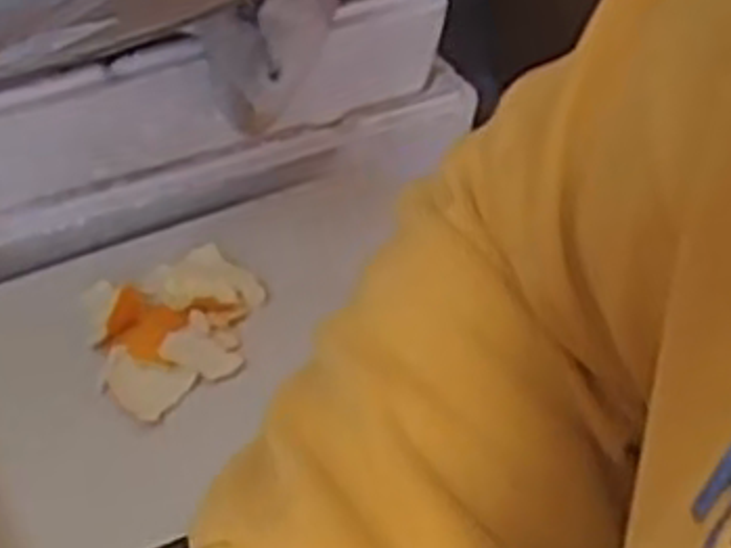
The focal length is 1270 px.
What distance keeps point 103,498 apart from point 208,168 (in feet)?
0.81

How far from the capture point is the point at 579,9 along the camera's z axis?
3.705 feet

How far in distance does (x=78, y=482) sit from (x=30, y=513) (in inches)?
1.37

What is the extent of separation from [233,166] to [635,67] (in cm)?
60.7

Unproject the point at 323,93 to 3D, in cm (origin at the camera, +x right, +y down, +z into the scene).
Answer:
(-3.2, -12.7, 91.0)

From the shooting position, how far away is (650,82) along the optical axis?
0.29 metres

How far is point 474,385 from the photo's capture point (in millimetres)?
341

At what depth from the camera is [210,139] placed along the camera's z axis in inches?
34.50

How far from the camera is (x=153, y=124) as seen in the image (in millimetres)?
841

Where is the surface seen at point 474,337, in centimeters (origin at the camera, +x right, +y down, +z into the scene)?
(2.8, 1.7, 34.5)

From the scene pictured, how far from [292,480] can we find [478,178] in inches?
4.06

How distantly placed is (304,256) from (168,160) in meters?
0.11

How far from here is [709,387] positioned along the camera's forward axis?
259 mm

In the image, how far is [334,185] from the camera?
0.89 metres

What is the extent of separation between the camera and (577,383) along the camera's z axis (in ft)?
1.14

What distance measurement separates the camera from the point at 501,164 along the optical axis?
1.179ft

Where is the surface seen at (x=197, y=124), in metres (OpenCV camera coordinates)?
(-0.115, -0.102, 0.864)
